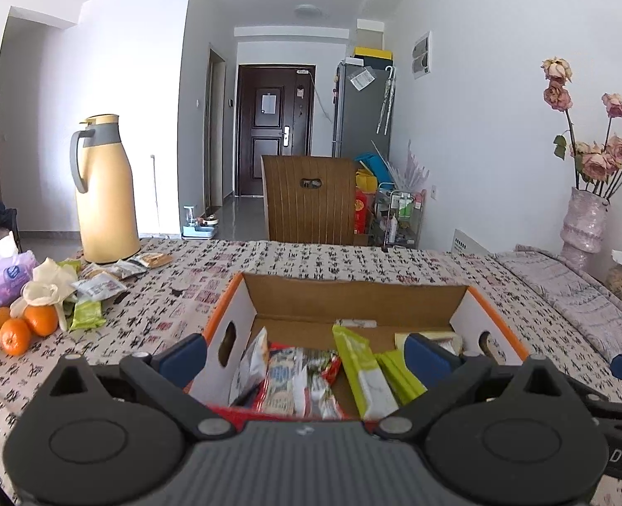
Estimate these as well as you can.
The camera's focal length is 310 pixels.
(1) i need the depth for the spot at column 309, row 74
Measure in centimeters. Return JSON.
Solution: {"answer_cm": 409.0}
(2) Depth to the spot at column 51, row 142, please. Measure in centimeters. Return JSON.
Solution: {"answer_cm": 222.9}
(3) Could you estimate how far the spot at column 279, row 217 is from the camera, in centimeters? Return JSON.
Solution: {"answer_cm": 118.3}
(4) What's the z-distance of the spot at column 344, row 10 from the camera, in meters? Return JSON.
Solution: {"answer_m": 2.866}
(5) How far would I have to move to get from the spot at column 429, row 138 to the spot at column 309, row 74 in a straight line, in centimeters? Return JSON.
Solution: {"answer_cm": 299.0}
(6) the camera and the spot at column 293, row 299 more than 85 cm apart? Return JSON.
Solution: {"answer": false}
